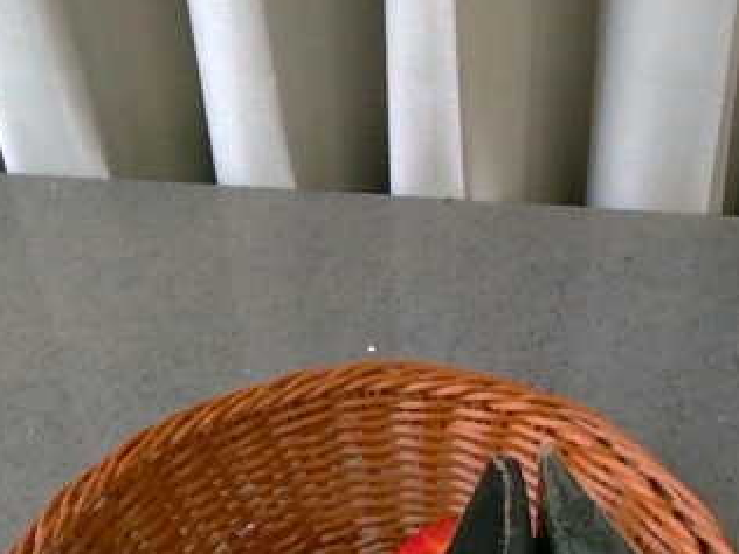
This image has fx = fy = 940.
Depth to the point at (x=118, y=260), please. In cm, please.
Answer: About 57.0 centimeters.
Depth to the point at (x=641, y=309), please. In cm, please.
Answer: About 51.0 centimeters.
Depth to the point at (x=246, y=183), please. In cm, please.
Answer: About 63.9 centimeters.
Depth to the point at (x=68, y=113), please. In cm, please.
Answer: About 62.0 centimeters.
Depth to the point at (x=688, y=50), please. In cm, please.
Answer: About 52.3 centimeters.
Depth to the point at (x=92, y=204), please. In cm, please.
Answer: About 63.2 centimeters.
